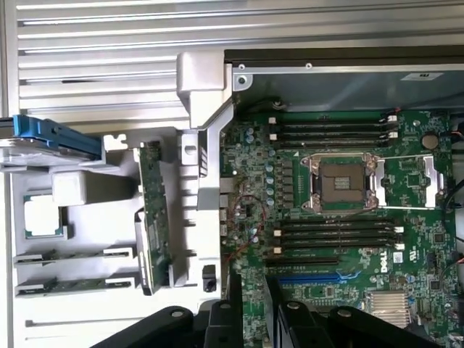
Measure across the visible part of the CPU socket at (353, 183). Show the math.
Actual span ≈ 8.5 cm
Edges: (310, 184), (379, 183)
Apparent span = √((379 - 310)² + (184 - 183)²) = 69 px
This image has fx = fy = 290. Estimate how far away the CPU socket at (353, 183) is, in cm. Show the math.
Depth = focal length × actual span / apparent span = 290 × 8.5 / 69 = 35.7 cm
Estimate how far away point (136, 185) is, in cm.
37.0
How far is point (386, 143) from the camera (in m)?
0.354
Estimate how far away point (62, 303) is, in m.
0.370
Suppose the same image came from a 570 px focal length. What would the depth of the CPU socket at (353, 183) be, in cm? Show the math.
Depth = focal length × actual span / apparent span = 570 × 8.5 / 69 = 70.2 cm
